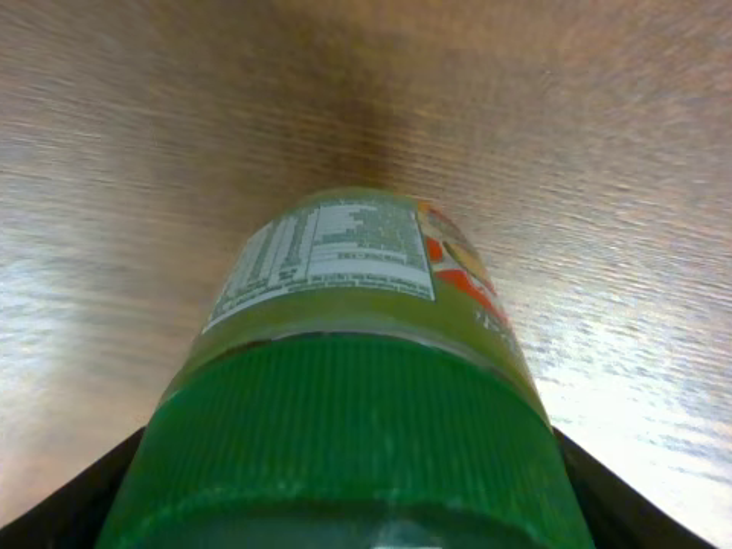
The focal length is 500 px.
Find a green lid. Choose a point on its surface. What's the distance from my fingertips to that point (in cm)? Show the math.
Where the fingertips would meet: pixel (339, 454), depth ~ 9.5 cm
Green lid: pixel (339, 420), depth ~ 5.7 cm
Forward = object depth - fingertip depth = 5.7 - 9.5 = -3.8 cm
Right of the fingertips ~ 0.0 cm
Down from the fingertips ~ -1.8 cm
Distance = sqrt(forward**2 + right**2 + down**2) = sqrt((-3.8)**2 + 0.0**2 + (-1.8)**2) = 4.2 cm
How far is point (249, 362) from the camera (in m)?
0.067
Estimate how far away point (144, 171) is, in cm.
15.6
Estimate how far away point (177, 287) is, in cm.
17.4
